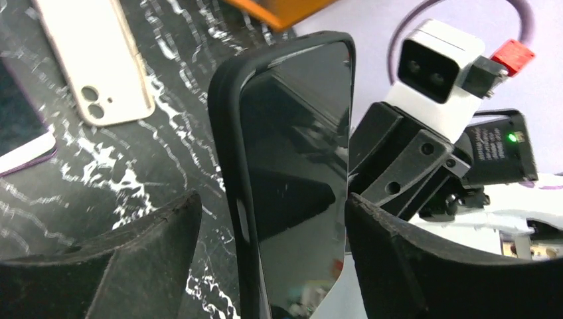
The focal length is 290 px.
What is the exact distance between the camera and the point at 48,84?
10.18 inches

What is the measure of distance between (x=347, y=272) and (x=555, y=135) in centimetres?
49.2

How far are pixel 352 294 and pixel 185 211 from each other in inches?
22.61

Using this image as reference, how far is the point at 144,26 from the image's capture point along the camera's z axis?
0.344m

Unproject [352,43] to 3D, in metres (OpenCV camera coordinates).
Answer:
(0.031, -0.048, 0.117)

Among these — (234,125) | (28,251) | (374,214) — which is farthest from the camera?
(28,251)

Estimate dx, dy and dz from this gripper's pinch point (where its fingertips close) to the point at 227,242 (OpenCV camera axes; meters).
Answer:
(-0.064, 0.090, 0.239)

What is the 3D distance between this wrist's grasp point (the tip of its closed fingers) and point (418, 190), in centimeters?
11.0

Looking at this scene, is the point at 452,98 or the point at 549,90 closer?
the point at 452,98

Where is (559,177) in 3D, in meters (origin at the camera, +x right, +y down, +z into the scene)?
(0.343, 0.019, 0.344)

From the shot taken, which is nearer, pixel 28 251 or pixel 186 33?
pixel 28 251

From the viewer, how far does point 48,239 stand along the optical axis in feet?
0.790

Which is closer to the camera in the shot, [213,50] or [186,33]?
[186,33]

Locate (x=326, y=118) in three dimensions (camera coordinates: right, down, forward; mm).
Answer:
(20, -18, 118)

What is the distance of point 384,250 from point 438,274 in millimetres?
30

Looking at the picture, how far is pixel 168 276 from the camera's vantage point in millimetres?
104

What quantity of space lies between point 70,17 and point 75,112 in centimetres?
9.5

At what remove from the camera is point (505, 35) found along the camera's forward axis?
51.1 cm

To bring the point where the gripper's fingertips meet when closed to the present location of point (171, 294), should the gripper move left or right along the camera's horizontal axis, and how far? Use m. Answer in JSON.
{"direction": "left", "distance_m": 0.037}

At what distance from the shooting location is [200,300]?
34.2 centimetres

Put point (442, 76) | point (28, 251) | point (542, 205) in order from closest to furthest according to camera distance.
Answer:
point (442, 76) → point (28, 251) → point (542, 205)

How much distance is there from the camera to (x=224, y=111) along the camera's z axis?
7.8cm

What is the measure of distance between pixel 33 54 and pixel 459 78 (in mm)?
342

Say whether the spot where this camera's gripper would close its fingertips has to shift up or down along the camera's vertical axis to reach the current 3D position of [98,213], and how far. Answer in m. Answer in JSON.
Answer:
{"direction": "down", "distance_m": 0.032}

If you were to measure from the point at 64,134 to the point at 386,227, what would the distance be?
11.44 inches

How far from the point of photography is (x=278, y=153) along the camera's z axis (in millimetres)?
99

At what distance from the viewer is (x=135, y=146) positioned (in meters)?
0.311
